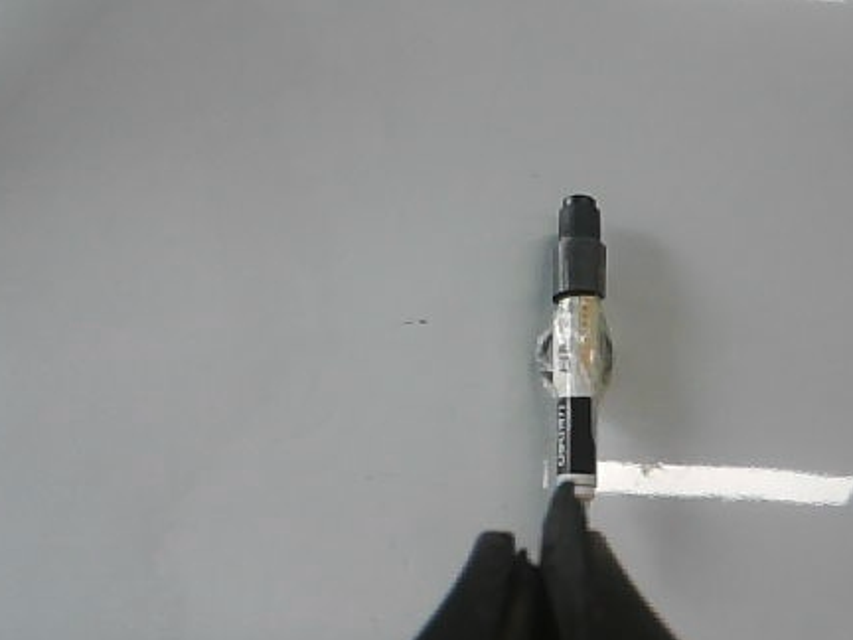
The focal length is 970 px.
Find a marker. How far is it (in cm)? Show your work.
Position in the image: (575, 354)
Opposite edges: (542, 348), (611, 348)
Size in the image = 611 - 542 = 69 px
True size: about 2.7 cm
Distance from the camera = focal length * true size / size in the image = 970 * 2.7 / 69 = 38.0 cm
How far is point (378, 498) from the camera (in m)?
0.36
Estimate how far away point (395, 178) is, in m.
0.39
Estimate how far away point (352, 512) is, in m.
0.36
